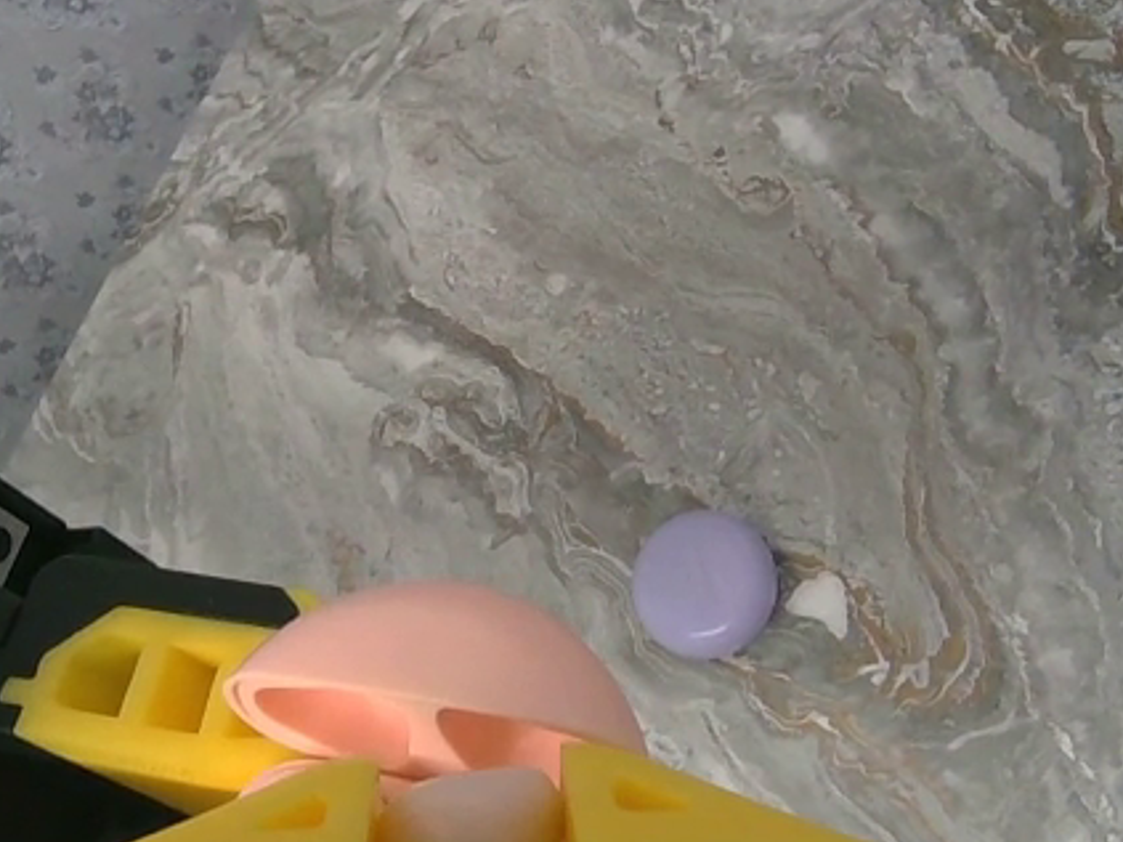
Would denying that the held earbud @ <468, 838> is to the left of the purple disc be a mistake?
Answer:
Yes.
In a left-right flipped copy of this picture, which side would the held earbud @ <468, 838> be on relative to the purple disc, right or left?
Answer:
Right.
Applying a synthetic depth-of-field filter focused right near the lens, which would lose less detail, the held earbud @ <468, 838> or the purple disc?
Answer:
The held earbud.
